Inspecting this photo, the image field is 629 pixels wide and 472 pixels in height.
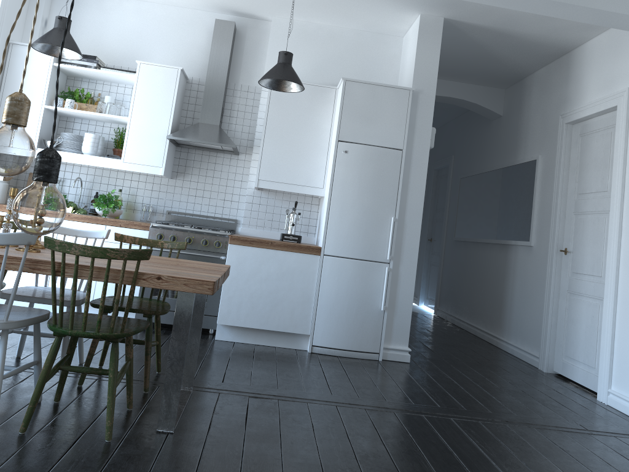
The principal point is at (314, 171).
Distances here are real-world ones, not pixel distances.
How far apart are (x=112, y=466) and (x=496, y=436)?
206 cm

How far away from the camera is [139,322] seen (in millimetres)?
2668

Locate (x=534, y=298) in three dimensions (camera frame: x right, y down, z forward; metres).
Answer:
(2.20, 1.27, 5.41)

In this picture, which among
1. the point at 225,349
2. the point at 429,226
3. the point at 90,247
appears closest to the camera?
the point at 90,247

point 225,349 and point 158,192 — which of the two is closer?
point 225,349

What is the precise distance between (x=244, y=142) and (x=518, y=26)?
2.83m

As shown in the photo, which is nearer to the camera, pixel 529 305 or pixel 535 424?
pixel 535 424

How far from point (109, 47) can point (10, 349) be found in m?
3.12

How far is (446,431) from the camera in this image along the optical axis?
2999mm

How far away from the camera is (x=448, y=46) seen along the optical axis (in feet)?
18.6

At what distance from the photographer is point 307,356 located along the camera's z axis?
4354mm

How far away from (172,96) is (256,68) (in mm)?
956

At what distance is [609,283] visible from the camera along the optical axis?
424 cm

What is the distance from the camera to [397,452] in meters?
2.61

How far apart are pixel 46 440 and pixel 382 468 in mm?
1432

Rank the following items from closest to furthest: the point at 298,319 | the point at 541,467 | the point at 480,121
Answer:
1. the point at 541,467
2. the point at 298,319
3. the point at 480,121

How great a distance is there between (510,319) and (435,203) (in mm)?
3620

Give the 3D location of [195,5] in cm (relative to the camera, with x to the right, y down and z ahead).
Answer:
(-121, -168, 549)

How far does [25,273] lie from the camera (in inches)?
185

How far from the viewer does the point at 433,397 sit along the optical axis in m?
3.64

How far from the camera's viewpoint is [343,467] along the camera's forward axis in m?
2.36

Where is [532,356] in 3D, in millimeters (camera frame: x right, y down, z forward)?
(2130, 1806, 5275)

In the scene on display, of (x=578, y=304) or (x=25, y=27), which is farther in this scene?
(x=25, y=27)
